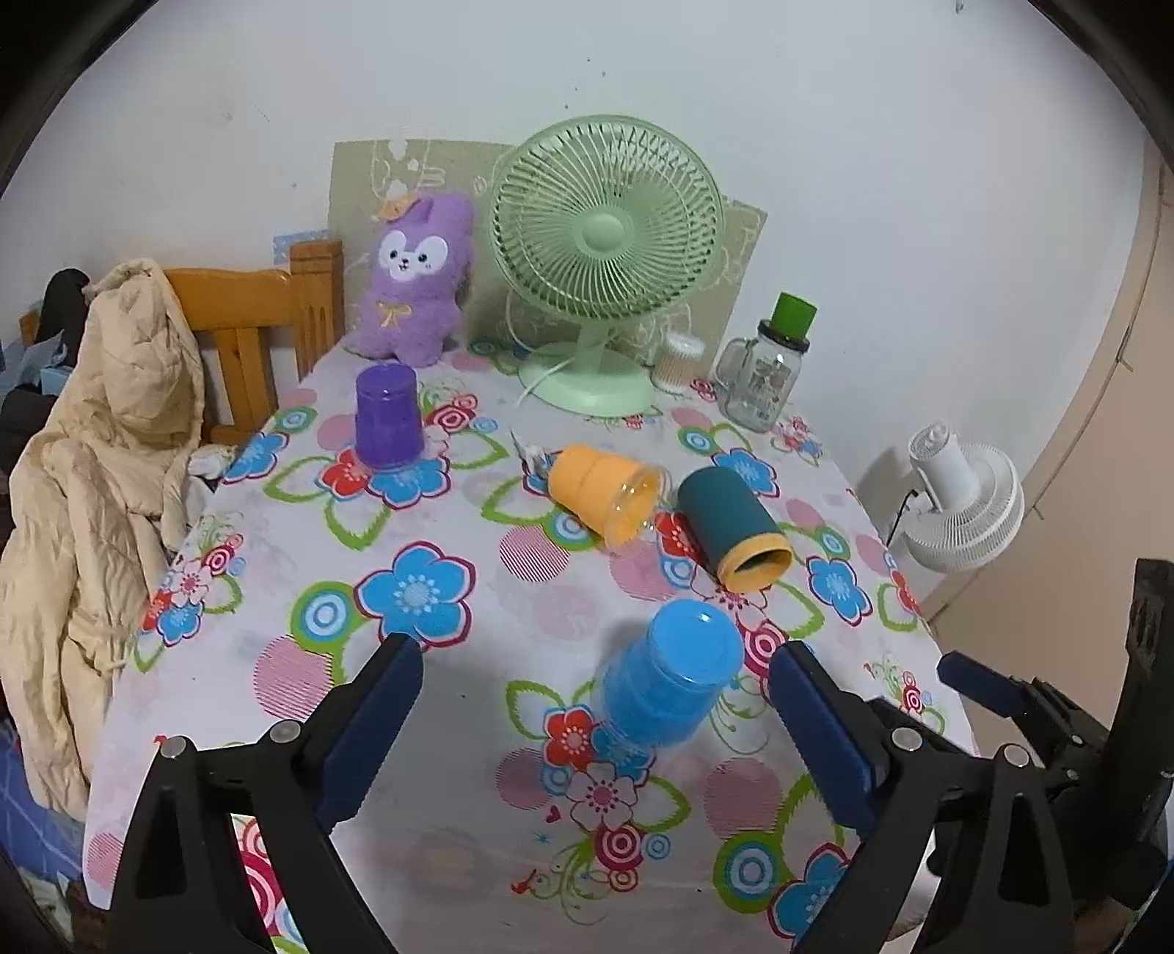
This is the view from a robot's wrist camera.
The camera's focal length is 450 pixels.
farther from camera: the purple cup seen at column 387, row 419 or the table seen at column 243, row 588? The purple cup is more distant.
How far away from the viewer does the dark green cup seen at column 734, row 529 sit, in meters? Close to 0.341 m.
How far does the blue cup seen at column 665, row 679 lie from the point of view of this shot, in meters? 0.210 m.
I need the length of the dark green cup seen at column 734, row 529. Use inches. I make the dark green cup seen at column 734, row 529 about 4.7 in.
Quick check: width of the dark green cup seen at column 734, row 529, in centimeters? Looks like 6.5 cm.
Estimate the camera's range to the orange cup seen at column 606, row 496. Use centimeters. Somewhere near 33.0 cm.
